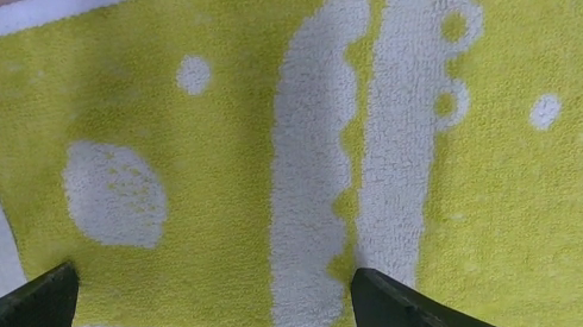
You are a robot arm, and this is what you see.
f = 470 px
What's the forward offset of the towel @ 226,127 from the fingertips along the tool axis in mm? 22 millimeters
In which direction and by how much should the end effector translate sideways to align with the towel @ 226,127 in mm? 3 millimeters to the right
